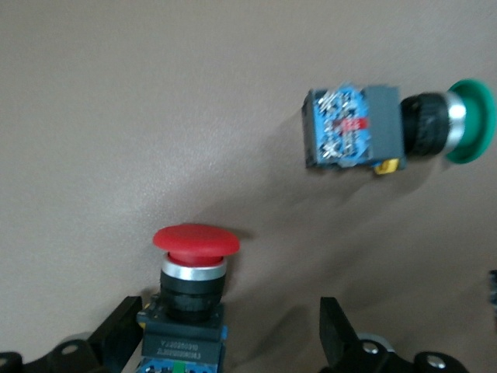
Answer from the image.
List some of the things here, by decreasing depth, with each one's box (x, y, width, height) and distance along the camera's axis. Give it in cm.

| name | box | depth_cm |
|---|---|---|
| green push button switch | [447, 79, 49, 85] | 13.1 |
| red push button switch | [153, 224, 87, 43] | 13.1 |

